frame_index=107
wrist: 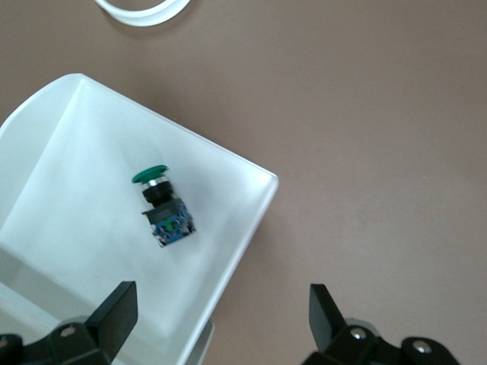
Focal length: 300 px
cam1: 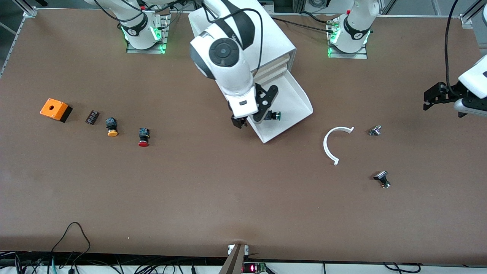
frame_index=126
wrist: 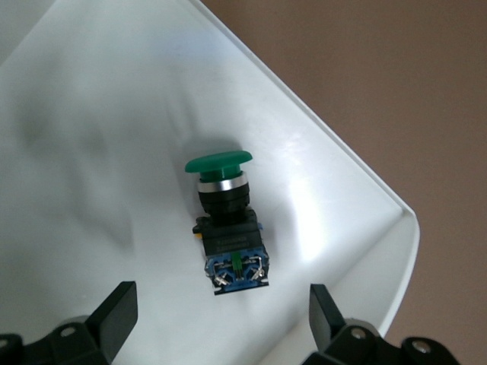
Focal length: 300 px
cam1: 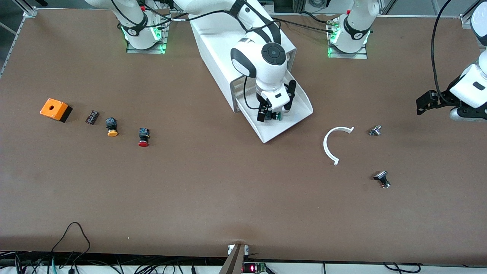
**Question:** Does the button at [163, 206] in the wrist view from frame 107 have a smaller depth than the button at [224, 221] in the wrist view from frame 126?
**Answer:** nope

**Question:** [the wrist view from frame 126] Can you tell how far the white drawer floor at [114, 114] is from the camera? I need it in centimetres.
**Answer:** 18.7cm

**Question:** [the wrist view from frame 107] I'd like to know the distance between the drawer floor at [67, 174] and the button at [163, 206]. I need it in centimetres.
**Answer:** 13.6cm

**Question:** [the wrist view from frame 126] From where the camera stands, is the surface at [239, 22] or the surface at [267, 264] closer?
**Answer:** the surface at [267, 264]

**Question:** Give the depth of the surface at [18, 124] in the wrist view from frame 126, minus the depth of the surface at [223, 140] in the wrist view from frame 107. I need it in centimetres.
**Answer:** -21.0cm

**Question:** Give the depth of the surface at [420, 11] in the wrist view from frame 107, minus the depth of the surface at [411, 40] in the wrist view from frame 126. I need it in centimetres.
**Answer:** 11.8cm

